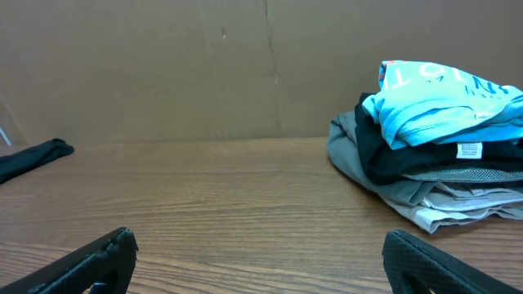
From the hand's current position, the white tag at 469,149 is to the right.
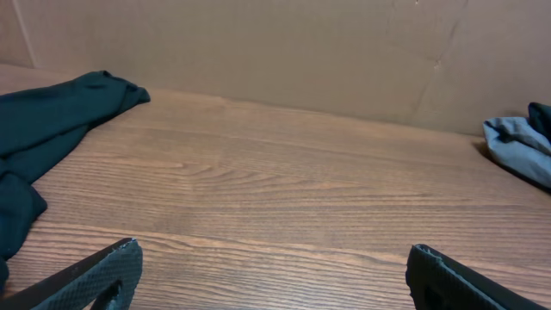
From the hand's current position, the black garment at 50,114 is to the left.
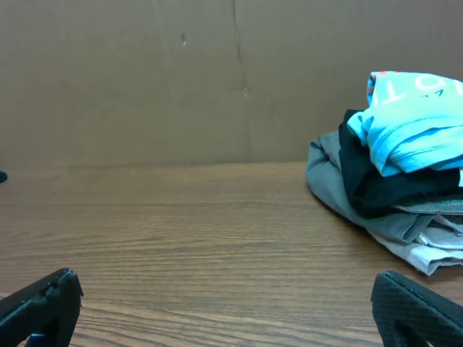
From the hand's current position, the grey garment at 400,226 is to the right.
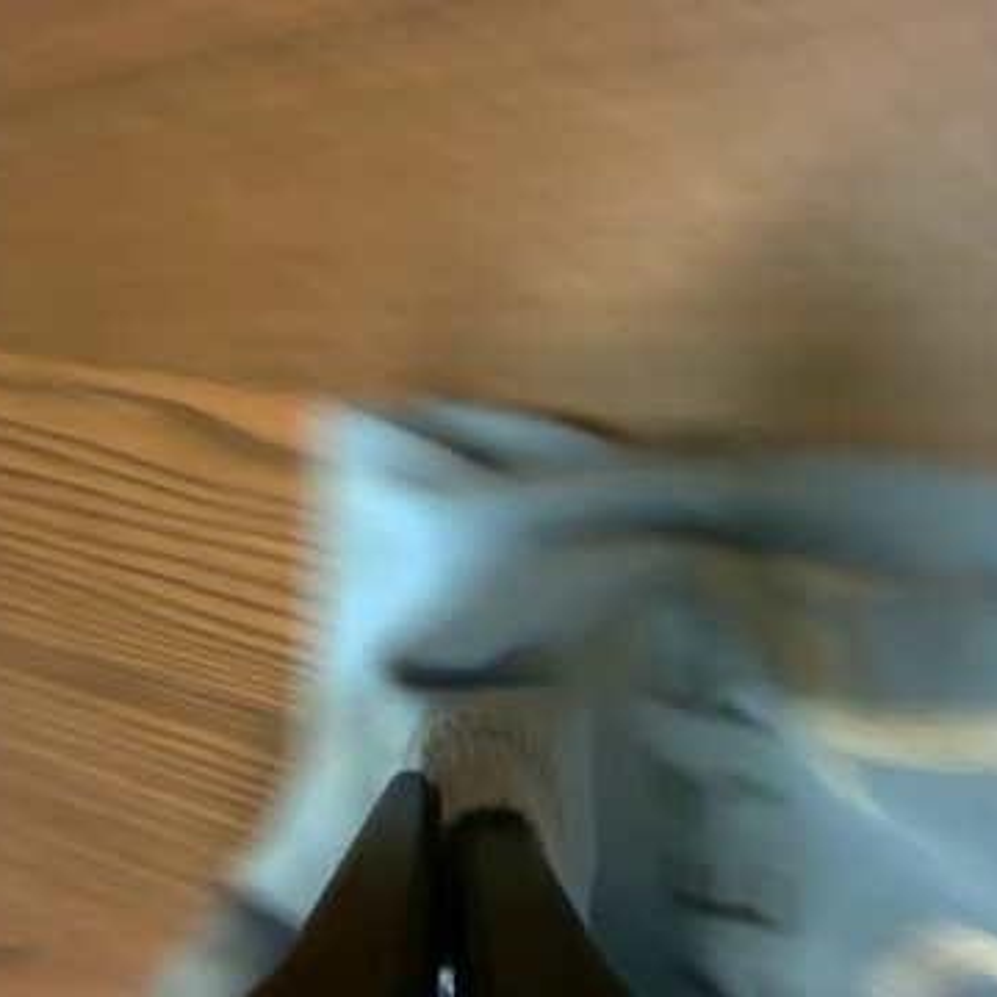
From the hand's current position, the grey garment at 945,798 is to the right.
